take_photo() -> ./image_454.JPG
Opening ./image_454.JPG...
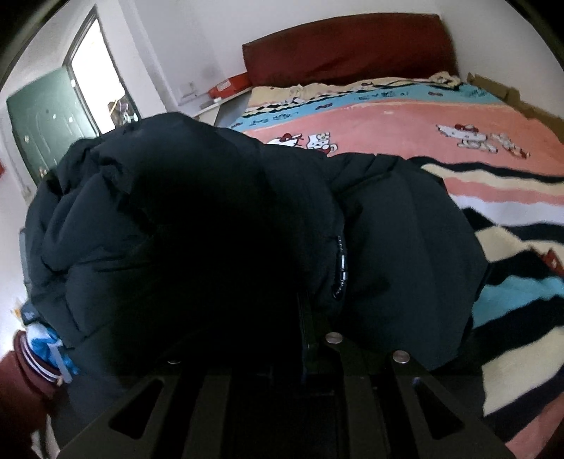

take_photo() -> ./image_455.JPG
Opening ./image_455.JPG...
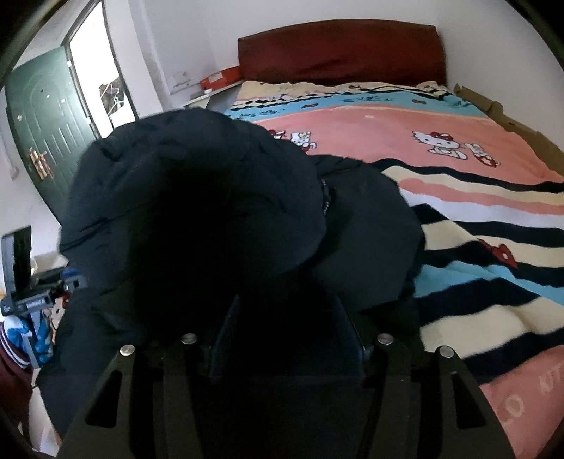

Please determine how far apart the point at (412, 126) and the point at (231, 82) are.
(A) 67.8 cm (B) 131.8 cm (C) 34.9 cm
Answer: (B) 131.8 cm
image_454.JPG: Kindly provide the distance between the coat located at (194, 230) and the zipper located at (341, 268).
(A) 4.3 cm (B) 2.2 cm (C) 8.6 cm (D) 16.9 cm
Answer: (C) 8.6 cm
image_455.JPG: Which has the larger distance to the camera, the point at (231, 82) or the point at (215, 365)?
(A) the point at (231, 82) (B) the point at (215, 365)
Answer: (A) the point at (231, 82)
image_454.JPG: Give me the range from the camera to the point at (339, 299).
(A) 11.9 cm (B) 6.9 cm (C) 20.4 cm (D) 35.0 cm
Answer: (A) 11.9 cm
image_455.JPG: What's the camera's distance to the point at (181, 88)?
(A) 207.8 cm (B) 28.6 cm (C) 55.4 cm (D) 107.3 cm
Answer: (D) 107.3 cm
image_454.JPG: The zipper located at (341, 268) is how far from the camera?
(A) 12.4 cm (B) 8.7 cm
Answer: (A) 12.4 cm
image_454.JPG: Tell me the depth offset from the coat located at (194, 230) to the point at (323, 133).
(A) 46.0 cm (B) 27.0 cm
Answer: (A) 46.0 cm
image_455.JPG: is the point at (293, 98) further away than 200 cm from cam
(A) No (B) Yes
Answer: (A) No
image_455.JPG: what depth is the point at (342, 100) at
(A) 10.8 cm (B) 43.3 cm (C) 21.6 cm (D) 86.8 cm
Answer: (D) 86.8 cm
